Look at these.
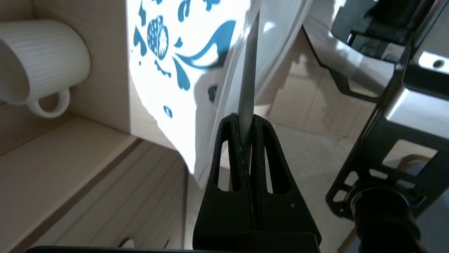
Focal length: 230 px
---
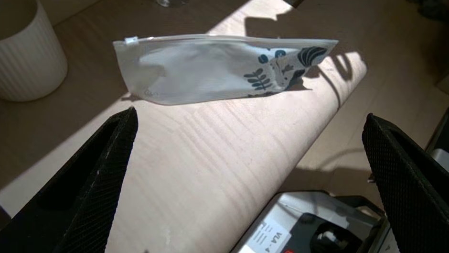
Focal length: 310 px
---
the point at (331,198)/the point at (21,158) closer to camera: the point at (21,158)
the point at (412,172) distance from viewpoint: 88 millimetres
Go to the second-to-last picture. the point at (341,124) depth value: 1024 millimetres
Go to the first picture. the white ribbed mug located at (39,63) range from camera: 259 millimetres
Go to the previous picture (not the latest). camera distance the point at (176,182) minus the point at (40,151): 1057 millimetres
